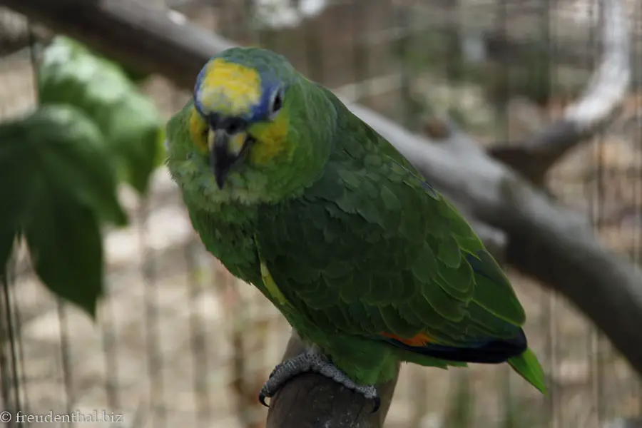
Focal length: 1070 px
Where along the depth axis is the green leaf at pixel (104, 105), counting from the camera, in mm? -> Estimated at 736 mm.
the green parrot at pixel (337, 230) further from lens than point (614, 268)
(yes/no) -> No
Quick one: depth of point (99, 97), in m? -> 0.741 m.
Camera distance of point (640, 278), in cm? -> The depth is 83.1 cm.
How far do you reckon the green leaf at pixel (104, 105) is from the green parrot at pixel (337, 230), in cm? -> About 24.9 cm, straight-line.
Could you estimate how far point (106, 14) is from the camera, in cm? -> About 79.0 cm from the camera.
